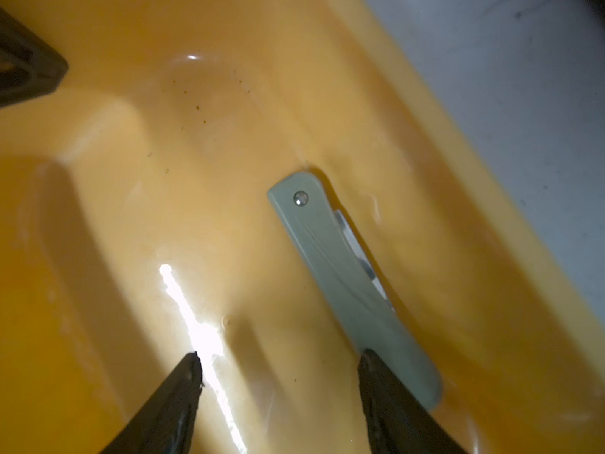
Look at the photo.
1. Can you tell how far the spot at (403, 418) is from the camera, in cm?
Roughly 7 cm.
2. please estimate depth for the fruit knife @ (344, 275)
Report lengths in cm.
Roughly 11 cm.
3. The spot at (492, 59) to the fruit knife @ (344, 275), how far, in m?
Roughly 0.10 m.
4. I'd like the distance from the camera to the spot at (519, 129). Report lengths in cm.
Roughly 11 cm.
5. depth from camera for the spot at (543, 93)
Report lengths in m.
Roughly 0.11 m.
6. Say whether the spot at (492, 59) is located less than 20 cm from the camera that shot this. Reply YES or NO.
YES.
